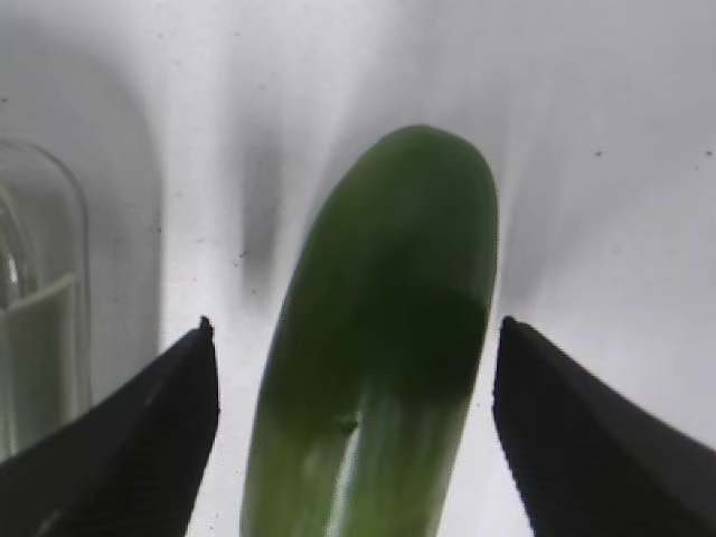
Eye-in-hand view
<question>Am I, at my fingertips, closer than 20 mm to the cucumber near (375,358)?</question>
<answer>Yep.</answer>
